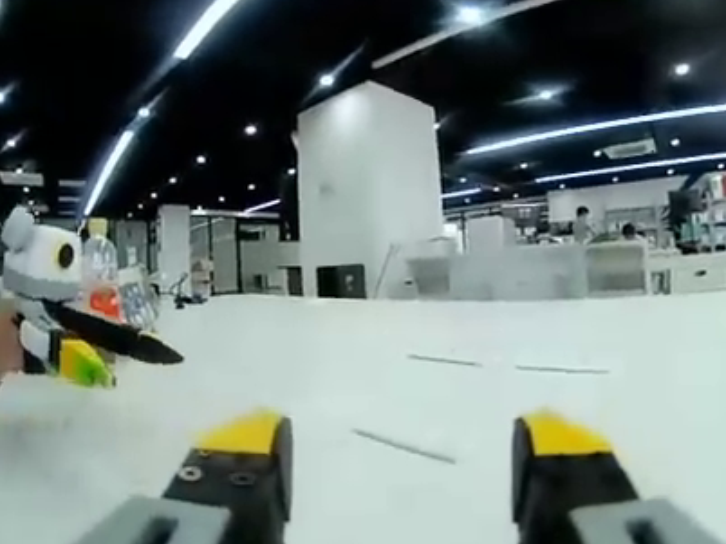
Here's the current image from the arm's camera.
nearest to cam (pixel (533, 129)|pixel (470, 13)):
pixel (470, 13)
estimated depth of pixel (674, 273) (feet):
5.3
direct distance pixel (674, 273)–pixel (103, 232) (feet):
7.9
pixel (362, 85) z distance from camera (feet):
10.5
depth to pixel (580, 159) (feet):
15.3
pixel (203, 259) depth (feet):
18.3
